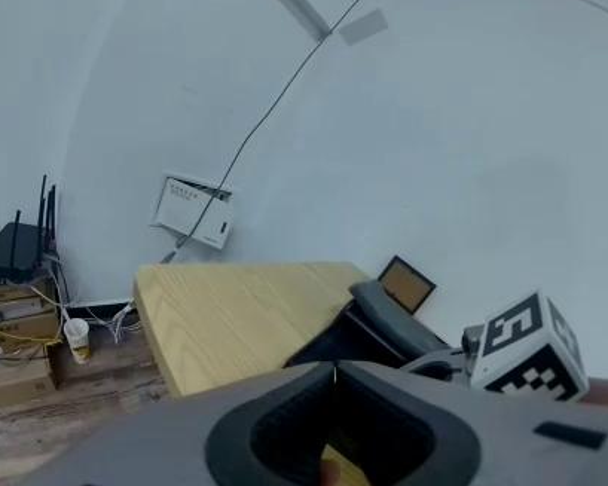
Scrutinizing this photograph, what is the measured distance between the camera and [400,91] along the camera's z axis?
638mm

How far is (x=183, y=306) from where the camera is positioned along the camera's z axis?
0.830ft

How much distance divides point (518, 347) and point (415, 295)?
1.702 ft

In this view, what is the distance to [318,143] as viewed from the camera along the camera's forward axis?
82.8cm

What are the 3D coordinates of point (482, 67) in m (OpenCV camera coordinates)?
(0.543, -0.565, 0.468)

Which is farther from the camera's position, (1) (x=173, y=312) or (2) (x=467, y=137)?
(2) (x=467, y=137)

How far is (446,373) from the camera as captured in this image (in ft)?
0.582

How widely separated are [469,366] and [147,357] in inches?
42.49

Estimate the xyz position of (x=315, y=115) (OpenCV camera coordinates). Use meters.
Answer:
(0.040, -0.523, 0.847)

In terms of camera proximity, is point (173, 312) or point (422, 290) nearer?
point (173, 312)

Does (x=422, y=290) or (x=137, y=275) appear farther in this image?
(x=422, y=290)

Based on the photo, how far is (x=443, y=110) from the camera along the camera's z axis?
1.816 feet

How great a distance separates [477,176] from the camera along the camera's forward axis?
49.7 centimetres

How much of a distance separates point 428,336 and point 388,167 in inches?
20.99

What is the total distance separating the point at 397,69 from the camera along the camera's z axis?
2.110ft

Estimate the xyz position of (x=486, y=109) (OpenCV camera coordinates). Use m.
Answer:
(0.522, -0.401, 0.473)

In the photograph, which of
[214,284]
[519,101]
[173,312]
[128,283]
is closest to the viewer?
[173,312]

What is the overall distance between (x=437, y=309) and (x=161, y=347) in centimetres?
63.6

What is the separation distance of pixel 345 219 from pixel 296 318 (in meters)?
0.477

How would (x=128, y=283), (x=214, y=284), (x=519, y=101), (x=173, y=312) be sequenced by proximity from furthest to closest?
(x=128, y=283) → (x=519, y=101) → (x=214, y=284) → (x=173, y=312)

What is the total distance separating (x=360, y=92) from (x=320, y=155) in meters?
0.284

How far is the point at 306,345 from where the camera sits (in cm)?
22.3

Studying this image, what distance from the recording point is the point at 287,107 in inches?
34.41
